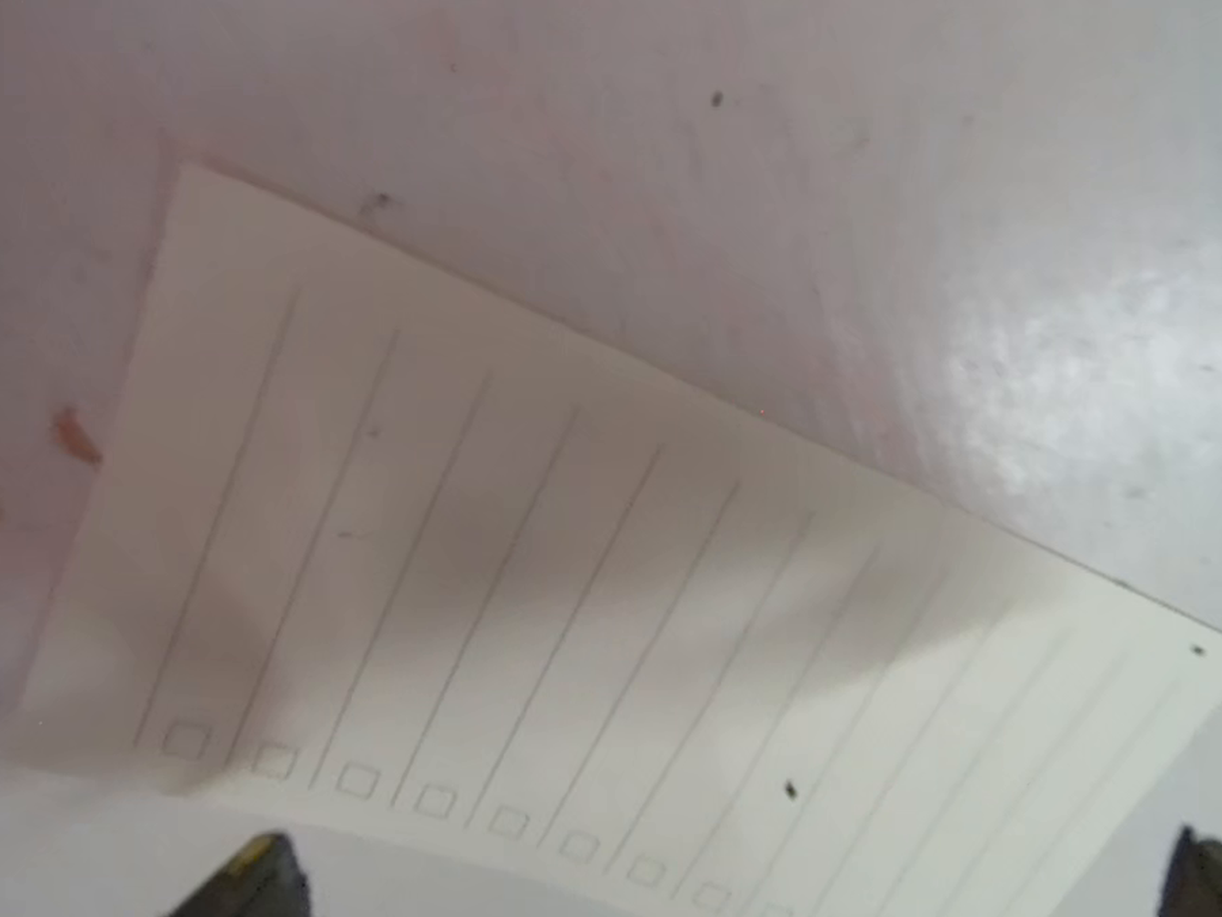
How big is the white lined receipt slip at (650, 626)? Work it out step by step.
Physical size ~ 13.9 cm
Edges: (105, 462), (1153, 778)
Size in the image = sqrt((1153 - 105)**2 + (778 - 462)**2) = 1095 px
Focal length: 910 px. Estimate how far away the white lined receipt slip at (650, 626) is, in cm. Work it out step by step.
Distance from the camera = focal length * physical size / size in the image = 910 * 13.9 / 1095 = 11.6 cm
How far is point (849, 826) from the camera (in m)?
0.128
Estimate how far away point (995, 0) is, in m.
0.089
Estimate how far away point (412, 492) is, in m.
0.101
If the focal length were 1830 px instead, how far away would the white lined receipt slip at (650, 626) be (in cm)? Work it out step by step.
Distance from the camera = focal length * physical size / size in the image = 1830 * 13.9 / 1095 = 23.2 cm
